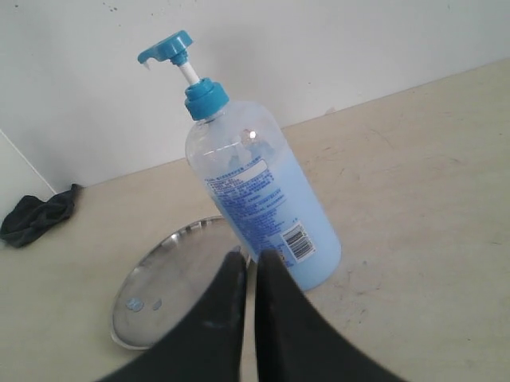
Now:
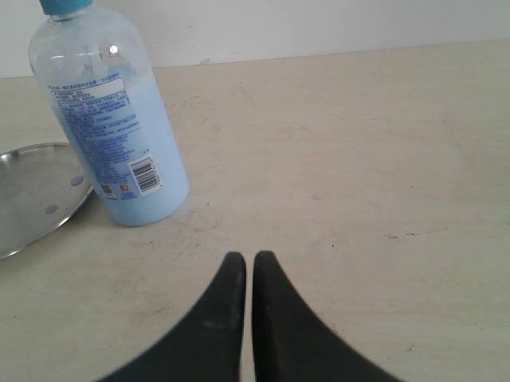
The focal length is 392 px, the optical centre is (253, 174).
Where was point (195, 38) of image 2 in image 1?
[316, 92]
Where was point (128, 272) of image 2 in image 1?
hidden
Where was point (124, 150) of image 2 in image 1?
[275, 222]
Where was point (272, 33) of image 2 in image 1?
[394, 67]
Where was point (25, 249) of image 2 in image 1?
hidden
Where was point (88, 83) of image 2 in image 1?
[237, 171]
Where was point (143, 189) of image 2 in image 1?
[298, 256]
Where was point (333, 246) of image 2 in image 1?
out of view
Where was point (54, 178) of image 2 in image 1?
[216, 251]
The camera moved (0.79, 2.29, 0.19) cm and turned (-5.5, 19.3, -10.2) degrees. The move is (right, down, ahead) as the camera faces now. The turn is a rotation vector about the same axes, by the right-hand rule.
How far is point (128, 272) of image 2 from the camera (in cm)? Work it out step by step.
Same point in image 1: hidden, so can't triangulate
Depth by eye: about 33.9 cm
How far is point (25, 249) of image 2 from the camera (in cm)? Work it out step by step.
Same point in image 1: hidden, so can't triangulate
Depth by eye: about 38.5 cm
